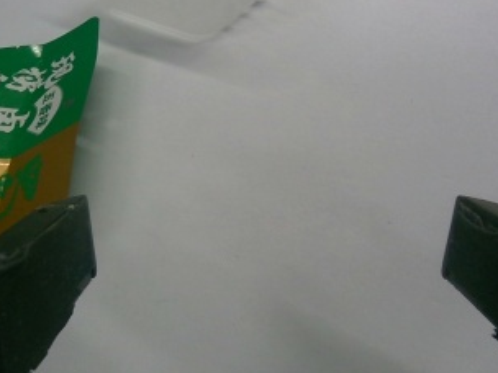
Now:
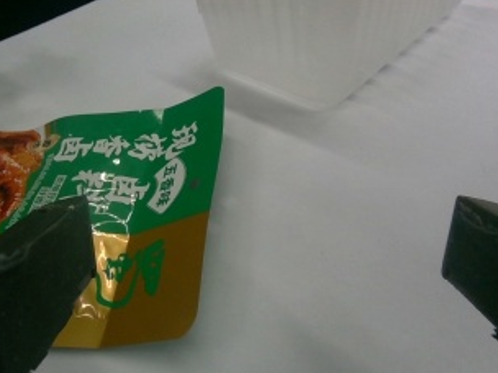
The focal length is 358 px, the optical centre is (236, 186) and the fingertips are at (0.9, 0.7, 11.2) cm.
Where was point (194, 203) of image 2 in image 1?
[66, 119]
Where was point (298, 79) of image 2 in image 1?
[174, 11]
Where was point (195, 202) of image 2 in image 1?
[68, 118]
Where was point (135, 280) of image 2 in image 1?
[15, 193]
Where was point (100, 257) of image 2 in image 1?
out of view
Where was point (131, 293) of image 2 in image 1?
[12, 205]
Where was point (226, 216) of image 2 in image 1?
[108, 137]
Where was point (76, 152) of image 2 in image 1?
out of view
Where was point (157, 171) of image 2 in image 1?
[36, 100]
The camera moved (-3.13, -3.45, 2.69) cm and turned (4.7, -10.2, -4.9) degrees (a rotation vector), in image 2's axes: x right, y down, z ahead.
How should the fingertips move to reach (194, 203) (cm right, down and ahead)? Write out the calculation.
Match in image 1: (66, 119)
Lens distortion: small
Without the rotation = (66, 119) rotated by (-4.7, 10.2, 4.9) degrees = (145, 142)
Shift in y = 142 − 203 = -61 px
Pixels from centre = 142 − 186 = -44 px
Depth = (focal length × move down − pixels from centre × move ahead) / shift = (358 × (-3.45) − (-44) × 2.69) / (-61) = (-1235.1 − (-118.36)) / (-61) = -1116.74 / (-61) = 18.3 cm
Right of the camera = (x − centre x) × depth / focal length = (194 − 236) × 18.3 / 358 = -2.1 cm
Down from the camera = (y − centre y) × depth / focal length = (203 − 186) × 18.3 / 358 = 0.9 cm
From the fingertips = (right, down, depth) − fingertips = (-2.1, 0.9, 18.3) − (0.9, 0.7, 11.2) = (-3.0, 0.2, 7.1) cm
Would the fingertips close on that exact spot? no
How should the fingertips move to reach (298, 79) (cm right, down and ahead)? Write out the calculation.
Match in image 1: (174, 11)
Lens distortion: small
Without the rotation = (174, 11) rotated by (-4.7, 10.2, 4.9) degrees = (253, 46)
Shift in x = 253 − 298 = -45 px
Pixels from centre = 253 − 236 = 17 px
Depth = (focal length × move right − pixels from centre × move ahead) / shift = (358 × (-3.13) − 17 × 2.69) / (-45) = (-1120.54 − 45.73) / (-45) = -1166.27 / (-45) = 25.9 cm
Right of the camera = (x − centre x) × depth / focal length = (298 − 236) × 25.9 / 358 = 4.5 cm
Down from the camera = (y − centre y) × depth / focal length = (79 − 186) × 25.9 / 358 = -7.7 cm
From the fingertips = (right, down, depth) − fingertips = (4.5, -7.7, 25.9) − (0.9, 0.7, 11.2) = (3.6, -8.4, 14.7) cm
Would the fingertips close on that exact spot? no
